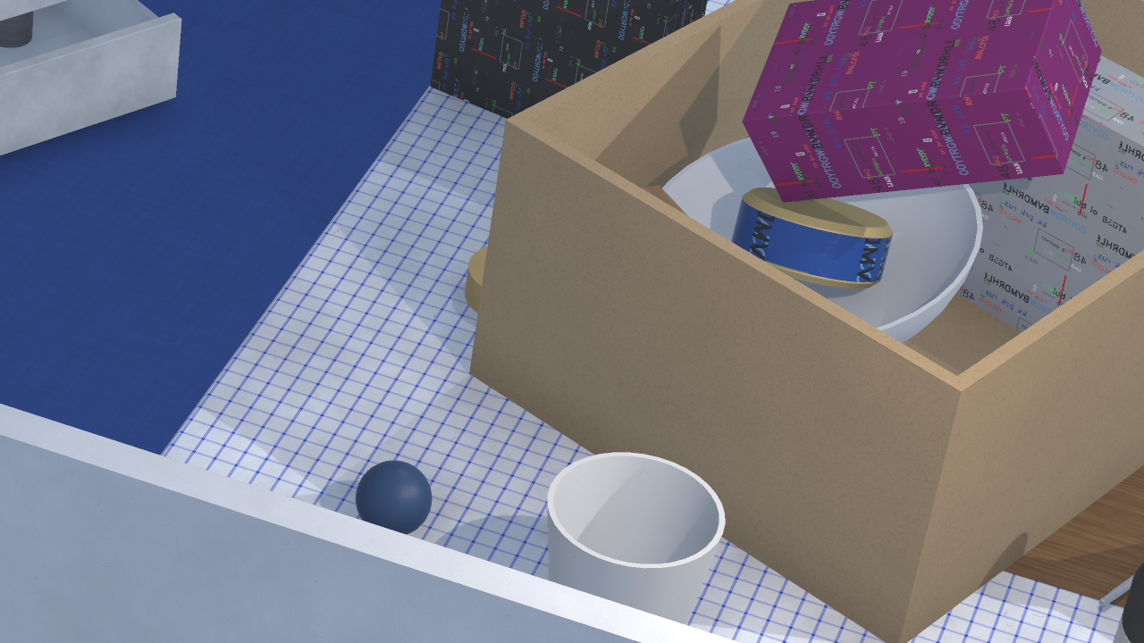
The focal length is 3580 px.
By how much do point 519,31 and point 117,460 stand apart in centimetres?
63.8

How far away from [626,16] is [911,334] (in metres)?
0.32

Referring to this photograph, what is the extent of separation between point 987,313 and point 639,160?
0.789 ft

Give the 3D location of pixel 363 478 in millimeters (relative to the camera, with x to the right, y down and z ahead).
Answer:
(-108, 81, 1853)

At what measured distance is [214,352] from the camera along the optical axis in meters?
3.01

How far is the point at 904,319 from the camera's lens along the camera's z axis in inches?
73.97

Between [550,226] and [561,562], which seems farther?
[550,226]

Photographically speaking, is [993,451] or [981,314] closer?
[993,451]

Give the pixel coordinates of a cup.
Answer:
(633, 529)

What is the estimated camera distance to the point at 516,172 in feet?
6.22

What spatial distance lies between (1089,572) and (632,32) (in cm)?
43.8

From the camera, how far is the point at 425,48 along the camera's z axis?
3.43 m

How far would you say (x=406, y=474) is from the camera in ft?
6.05

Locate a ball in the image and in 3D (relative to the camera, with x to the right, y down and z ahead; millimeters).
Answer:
(394, 496), at (-91, 90, 1839)

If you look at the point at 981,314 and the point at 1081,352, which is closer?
the point at 1081,352

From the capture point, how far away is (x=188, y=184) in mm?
3201

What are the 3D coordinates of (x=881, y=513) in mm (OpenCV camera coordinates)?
(157, 98, 1813)

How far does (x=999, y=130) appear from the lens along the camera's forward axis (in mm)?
1861

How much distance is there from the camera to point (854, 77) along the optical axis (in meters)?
1.90
